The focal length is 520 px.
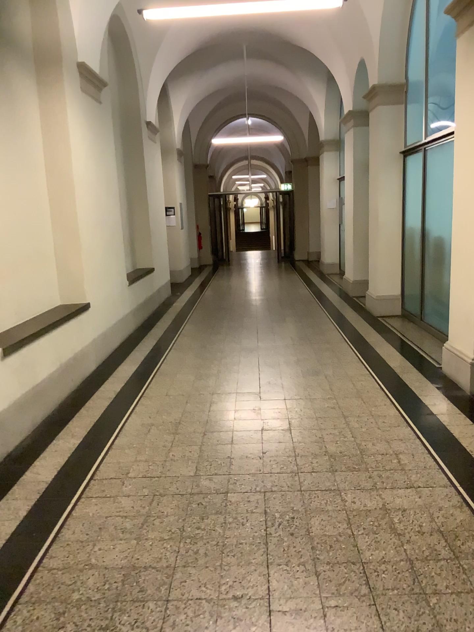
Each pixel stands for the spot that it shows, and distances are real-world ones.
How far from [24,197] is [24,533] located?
282 centimetres

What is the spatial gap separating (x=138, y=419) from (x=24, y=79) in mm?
3034

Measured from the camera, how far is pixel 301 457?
3.23 m

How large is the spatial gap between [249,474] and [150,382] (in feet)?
6.39

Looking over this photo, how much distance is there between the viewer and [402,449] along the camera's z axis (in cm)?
325

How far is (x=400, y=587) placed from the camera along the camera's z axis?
2084mm

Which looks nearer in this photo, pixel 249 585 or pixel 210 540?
pixel 249 585

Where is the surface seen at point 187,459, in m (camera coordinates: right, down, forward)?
(-0.30, 0.94, 3.27)

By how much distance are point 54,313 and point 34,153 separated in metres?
1.39

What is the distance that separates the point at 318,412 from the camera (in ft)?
12.9

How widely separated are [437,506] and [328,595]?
2.84 feet

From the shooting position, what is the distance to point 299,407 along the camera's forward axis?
4.04m

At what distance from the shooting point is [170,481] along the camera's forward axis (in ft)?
9.84

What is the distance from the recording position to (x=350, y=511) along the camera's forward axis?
2615mm

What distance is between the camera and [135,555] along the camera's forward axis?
92.7 inches

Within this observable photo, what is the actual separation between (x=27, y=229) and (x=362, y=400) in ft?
10.1

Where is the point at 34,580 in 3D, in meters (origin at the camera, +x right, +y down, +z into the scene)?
(-0.86, 1.16, 2.24)

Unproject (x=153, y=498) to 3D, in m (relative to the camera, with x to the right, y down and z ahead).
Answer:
(-0.45, 1.02, 2.82)

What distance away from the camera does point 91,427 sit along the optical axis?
12.6 ft
